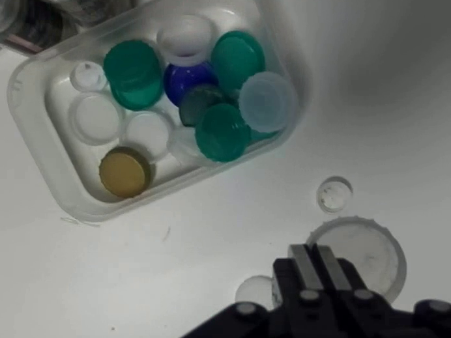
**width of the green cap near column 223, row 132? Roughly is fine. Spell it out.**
Four centimetres.

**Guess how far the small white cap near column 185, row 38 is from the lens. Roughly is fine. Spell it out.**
Thirty-three centimetres.

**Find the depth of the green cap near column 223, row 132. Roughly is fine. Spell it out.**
Thirty-one centimetres.

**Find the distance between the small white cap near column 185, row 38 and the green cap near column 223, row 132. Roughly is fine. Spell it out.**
Eight centimetres.

